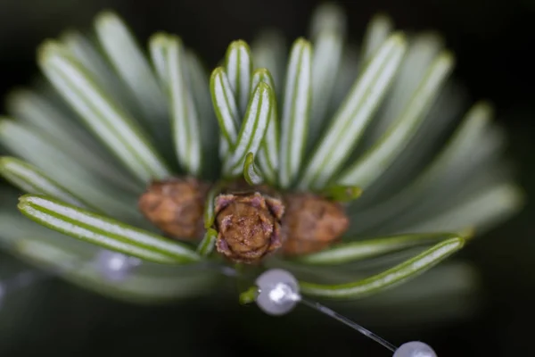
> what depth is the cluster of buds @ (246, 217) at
approximately 8.5 cm
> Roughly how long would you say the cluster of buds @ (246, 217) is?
approximately 1.8 cm
